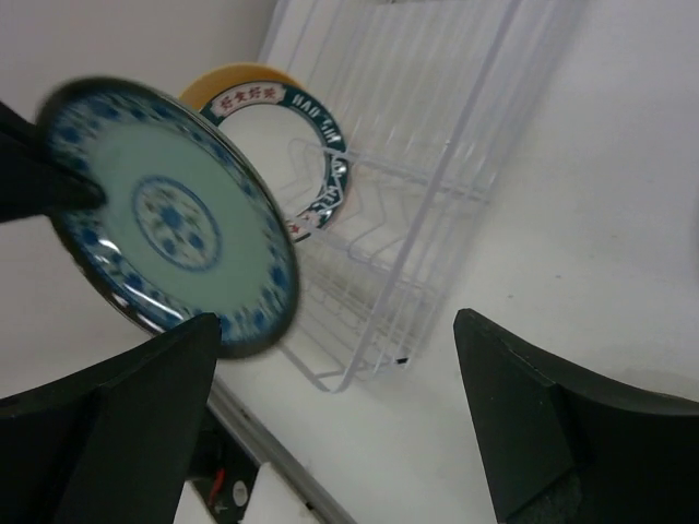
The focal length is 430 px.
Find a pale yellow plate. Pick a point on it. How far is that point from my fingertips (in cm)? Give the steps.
Where the fingertips would meet: at (336, 321), depth ~ 14.9 cm
Pale yellow plate: at (216, 81), depth ~ 42.3 cm
Forward = object depth - fingertip depth = 42.3 - 14.9 = 27.4 cm
Right of the fingertips ~ -12.8 cm
Down from the fingertips ~ -20.1 cm
Straight-line distance = sqrt(forward**2 + right**2 + down**2) = sqrt(27.4**2 + (-12.8)**2 + (-20.1)**2) = 36.3 cm
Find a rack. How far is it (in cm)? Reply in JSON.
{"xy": [430, 84], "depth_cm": 45.4}
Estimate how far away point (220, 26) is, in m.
0.76
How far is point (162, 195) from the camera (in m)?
0.22
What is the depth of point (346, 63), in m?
0.56
